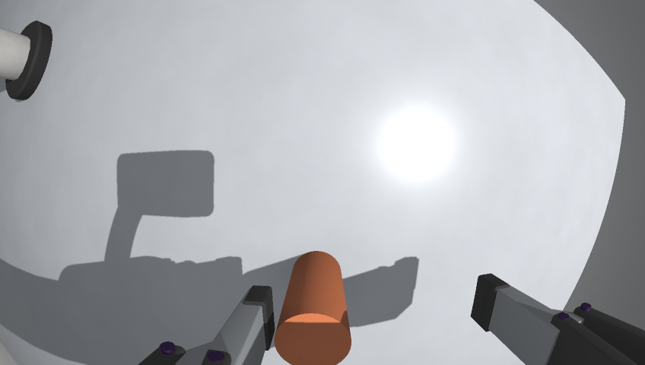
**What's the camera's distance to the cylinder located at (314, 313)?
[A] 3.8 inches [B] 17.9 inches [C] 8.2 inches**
A

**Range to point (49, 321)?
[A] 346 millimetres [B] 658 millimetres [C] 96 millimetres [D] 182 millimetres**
D

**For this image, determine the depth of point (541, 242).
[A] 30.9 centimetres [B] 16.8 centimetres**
B

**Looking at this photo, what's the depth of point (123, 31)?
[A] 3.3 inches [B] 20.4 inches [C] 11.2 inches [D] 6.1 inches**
D

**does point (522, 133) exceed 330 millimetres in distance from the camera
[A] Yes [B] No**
B

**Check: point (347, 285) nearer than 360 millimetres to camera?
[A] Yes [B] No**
A

